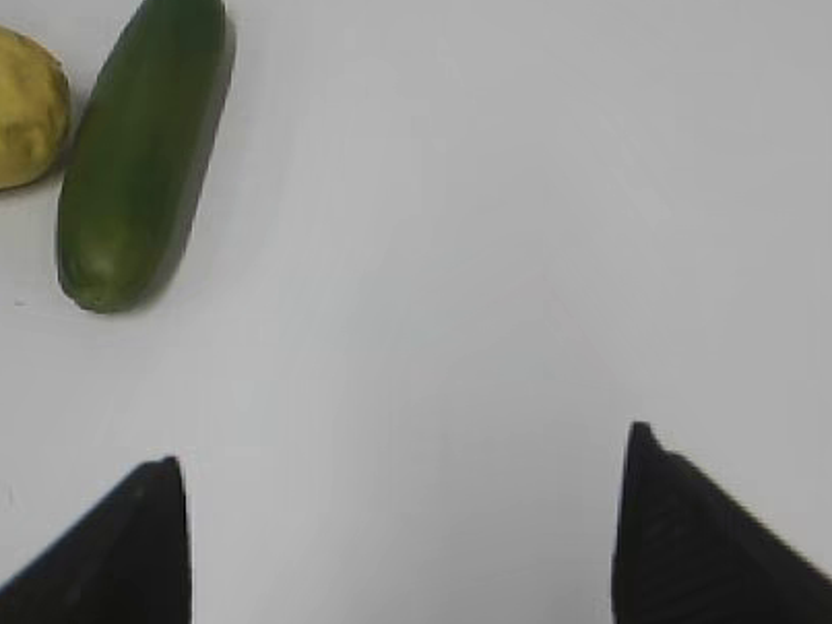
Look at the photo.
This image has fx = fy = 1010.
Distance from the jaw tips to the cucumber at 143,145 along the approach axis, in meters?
I'd say 0.292 m.
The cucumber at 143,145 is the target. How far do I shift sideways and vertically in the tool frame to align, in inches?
You'd move 3.8 in left and 1.3 in down.
